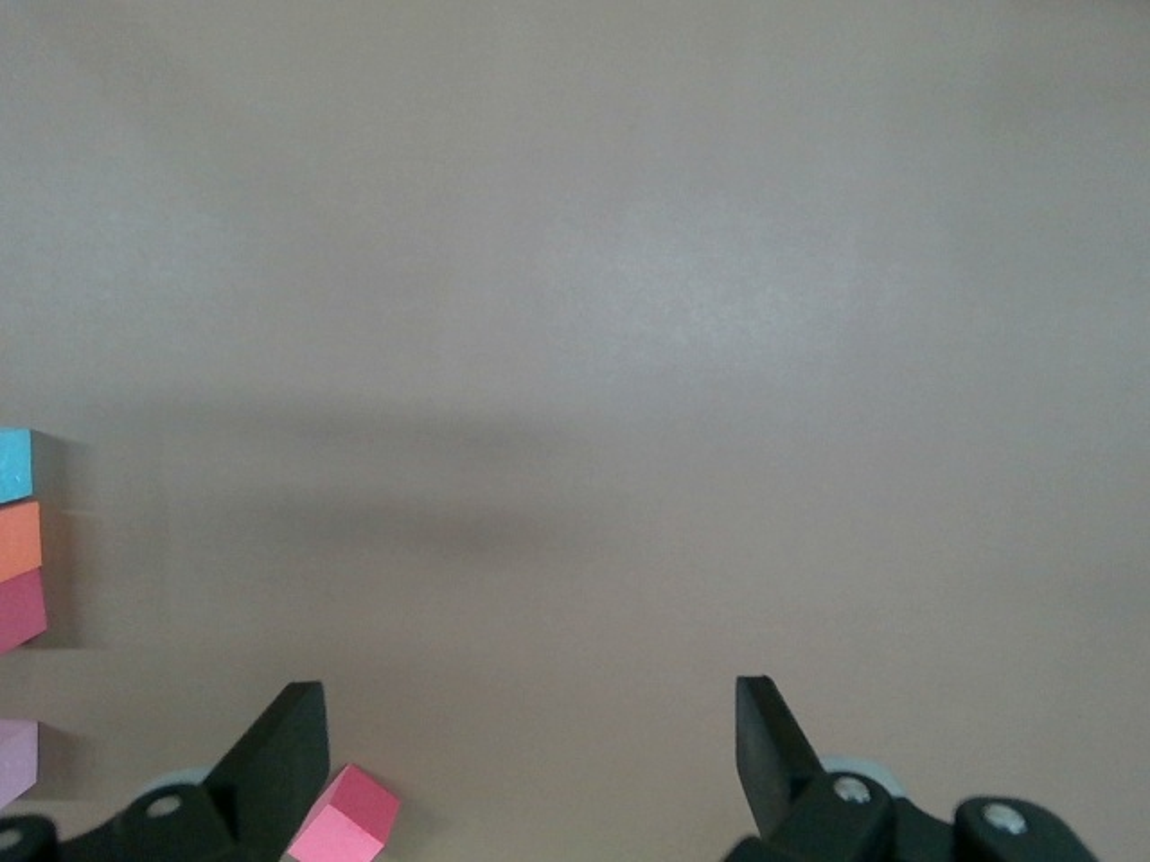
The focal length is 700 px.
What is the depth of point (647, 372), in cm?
59.6
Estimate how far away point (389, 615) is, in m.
0.62
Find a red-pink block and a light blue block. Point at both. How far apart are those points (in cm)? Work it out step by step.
Red-pink block: at (349, 821), depth ≈ 58.4 cm
Light blue block: at (13, 439), depth ≈ 58.6 cm
Gap in the image plane ≈ 43.3 cm
Depth gap = 58.6 − 58.4 = 0.2 cm
Distance = √(gap in the image plane² + depth gap²) = √(43.3² + 0.2²) = 43.3 cm
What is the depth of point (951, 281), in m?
0.59
